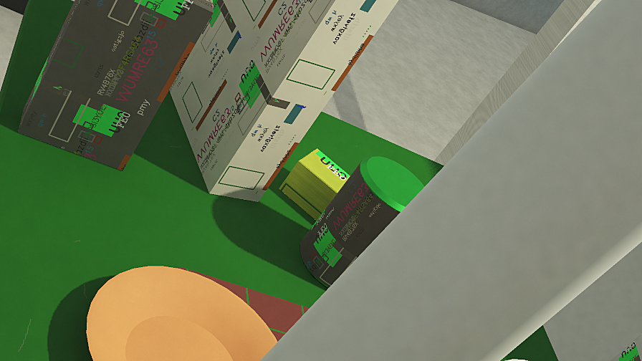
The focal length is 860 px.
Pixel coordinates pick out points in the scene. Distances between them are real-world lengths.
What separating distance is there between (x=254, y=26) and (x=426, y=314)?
524mm

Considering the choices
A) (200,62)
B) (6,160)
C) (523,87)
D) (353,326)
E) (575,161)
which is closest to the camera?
(575,161)

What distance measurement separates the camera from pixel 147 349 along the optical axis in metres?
0.59

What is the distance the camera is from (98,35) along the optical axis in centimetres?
64.6

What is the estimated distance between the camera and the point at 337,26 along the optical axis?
2.257 feet

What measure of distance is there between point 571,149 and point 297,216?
0.59 m

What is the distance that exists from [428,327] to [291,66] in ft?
1.48

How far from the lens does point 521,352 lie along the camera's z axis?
86.2cm

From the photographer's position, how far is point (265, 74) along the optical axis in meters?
0.73

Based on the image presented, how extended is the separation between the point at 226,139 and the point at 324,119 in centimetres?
26.3

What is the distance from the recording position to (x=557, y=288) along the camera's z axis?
10.26 inches

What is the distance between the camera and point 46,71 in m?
0.66

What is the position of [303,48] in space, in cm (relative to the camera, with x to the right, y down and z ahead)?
(-1.4, -10.6, 69.2)

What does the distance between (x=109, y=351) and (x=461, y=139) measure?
6.453ft

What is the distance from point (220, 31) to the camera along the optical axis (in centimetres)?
80.2

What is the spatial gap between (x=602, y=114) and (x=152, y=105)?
0.51 metres

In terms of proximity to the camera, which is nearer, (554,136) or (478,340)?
(554,136)

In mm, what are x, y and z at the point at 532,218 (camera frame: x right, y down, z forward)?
(61, 11, 249)

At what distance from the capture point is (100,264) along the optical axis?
0.63 meters

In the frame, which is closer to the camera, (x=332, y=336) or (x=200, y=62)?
(x=332, y=336)

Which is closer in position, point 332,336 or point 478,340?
point 478,340

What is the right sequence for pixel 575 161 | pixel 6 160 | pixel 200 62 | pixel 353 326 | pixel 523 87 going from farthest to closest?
pixel 200 62 → pixel 6 160 → pixel 353 326 → pixel 523 87 → pixel 575 161

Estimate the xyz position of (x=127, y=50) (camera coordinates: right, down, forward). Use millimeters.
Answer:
(-148, -100, 657)
